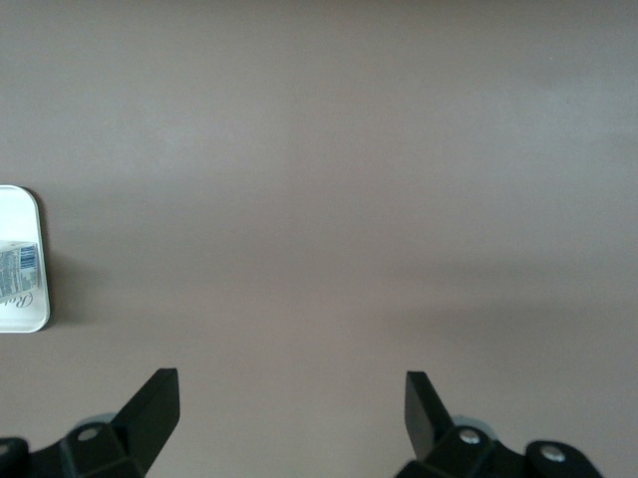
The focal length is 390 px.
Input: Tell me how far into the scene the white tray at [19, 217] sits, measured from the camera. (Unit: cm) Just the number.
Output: 55.2
